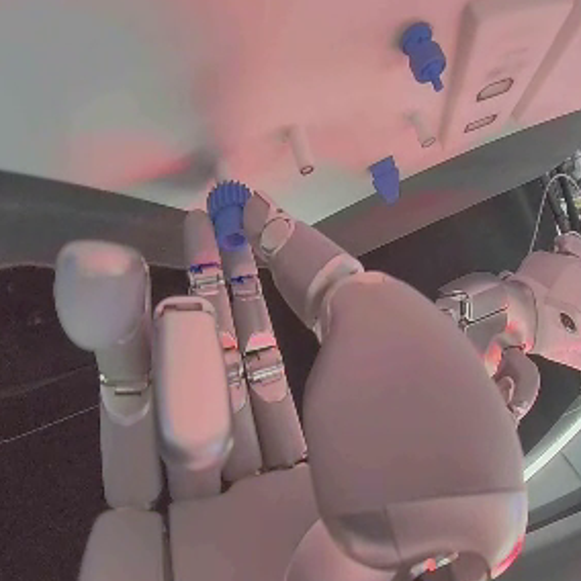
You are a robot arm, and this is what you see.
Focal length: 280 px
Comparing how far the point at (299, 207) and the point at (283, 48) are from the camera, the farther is the point at (299, 207).
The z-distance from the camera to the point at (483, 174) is 0.305 m.
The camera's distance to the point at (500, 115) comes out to 0.141 m.
